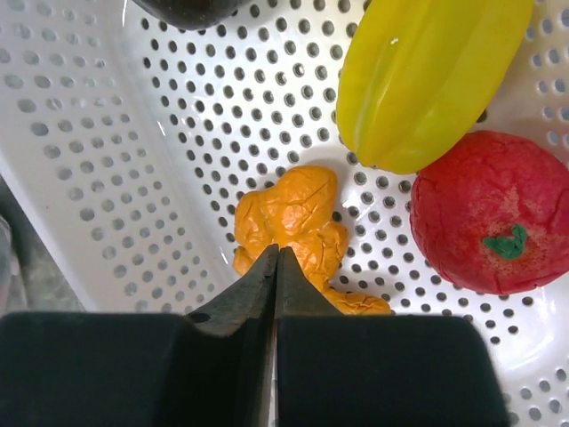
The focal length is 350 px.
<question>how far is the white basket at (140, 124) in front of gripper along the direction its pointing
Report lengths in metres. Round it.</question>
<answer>around 0.09 metres</answer>
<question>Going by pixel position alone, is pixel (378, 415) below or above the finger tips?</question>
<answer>below</answer>
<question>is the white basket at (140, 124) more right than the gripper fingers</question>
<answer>no</answer>
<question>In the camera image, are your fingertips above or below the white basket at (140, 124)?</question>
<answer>below</answer>
